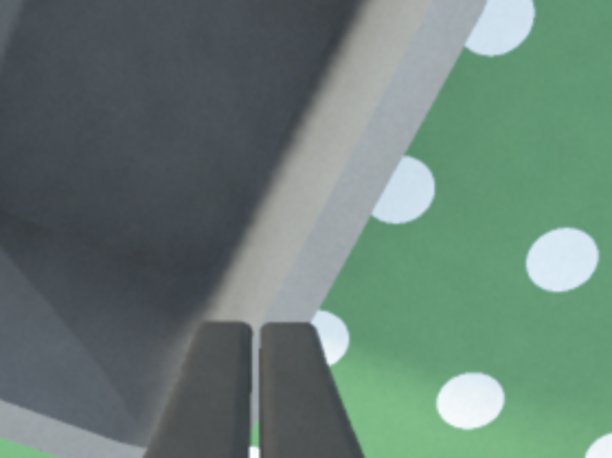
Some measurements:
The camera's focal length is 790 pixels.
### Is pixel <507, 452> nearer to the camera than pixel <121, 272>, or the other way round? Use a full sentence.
Looking at pixel <121, 272> and pixel <507, 452>, the camera sits closer to pixel <121, 272>.

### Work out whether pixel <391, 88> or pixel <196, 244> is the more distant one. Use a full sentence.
Of pixel <391, 88> and pixel <196, 244>, the one with the larger depth is pixel <196, 244>.

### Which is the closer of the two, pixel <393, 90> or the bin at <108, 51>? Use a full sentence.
Depth-wise, of pixel <393, 90> and the bin at <108, 51>, the nearer is pixel <393, 90>.

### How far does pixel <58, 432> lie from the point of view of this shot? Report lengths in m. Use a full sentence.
In camera coordinates, pixel <58, 432> has a depth of 0.113m.

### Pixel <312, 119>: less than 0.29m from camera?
yes

